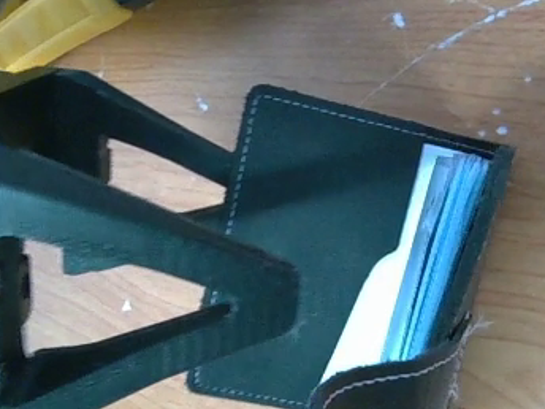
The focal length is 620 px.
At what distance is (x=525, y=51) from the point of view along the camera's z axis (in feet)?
0.62

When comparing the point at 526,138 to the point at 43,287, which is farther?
the point at 43,287

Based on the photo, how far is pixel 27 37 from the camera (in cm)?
32.3

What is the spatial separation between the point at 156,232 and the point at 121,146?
22.4 centimetres

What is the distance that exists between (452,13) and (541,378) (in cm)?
12.2

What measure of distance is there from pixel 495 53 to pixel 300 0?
0.09 meters

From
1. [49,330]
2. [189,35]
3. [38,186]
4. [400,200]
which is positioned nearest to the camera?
[38,186]

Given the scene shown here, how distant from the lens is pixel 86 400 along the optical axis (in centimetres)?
13.0

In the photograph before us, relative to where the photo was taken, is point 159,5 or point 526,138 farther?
point 159,5

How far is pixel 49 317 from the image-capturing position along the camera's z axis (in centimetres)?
38.5

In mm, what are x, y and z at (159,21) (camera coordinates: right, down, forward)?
(-56, -91, 317)

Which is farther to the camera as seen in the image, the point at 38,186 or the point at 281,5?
the point at 281,5

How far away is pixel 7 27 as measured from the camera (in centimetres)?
32.3

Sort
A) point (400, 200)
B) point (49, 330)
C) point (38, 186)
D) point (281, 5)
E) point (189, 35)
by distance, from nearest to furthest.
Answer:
point (38, 186) → point (400, 200) → point (281, 5) → point (189, 35) → point (49, 330)

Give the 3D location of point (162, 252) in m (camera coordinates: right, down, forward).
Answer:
(-0.022, 0.010, 0.124)

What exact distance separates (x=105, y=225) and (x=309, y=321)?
95mm

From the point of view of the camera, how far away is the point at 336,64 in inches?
9.46

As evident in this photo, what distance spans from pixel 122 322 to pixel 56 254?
0.251 ft

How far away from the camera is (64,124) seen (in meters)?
0.20

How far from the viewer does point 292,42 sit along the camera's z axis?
0.26 m

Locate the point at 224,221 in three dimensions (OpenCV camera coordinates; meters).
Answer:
(-0.015, 0.005, 0.199)

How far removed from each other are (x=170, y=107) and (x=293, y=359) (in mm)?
160

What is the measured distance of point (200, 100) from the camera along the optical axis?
0.964 feet
